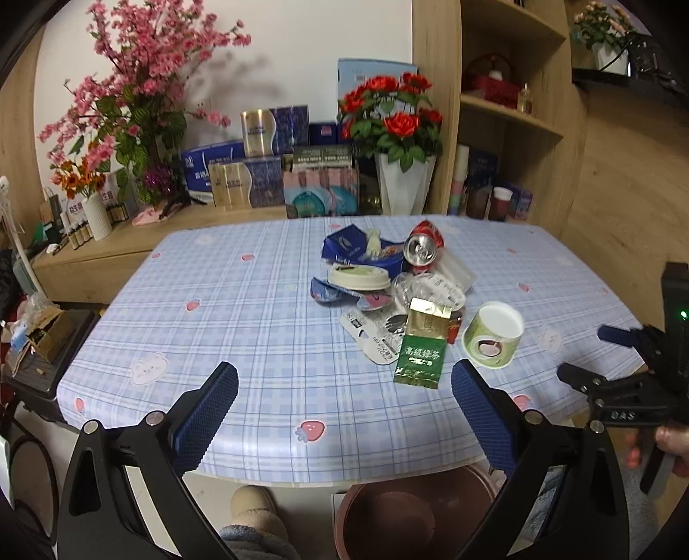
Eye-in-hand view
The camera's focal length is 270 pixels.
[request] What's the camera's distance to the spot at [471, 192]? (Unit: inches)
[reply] 29.6
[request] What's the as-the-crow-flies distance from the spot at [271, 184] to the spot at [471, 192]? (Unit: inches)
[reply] 25.5
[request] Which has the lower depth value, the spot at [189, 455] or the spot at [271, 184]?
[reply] spot at [189, 455]
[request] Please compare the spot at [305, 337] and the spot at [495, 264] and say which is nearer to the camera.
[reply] spot at [305, 337]
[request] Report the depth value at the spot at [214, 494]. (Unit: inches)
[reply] 19.5
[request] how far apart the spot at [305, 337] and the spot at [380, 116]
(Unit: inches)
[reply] 21.2
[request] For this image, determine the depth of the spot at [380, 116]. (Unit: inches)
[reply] 21.4
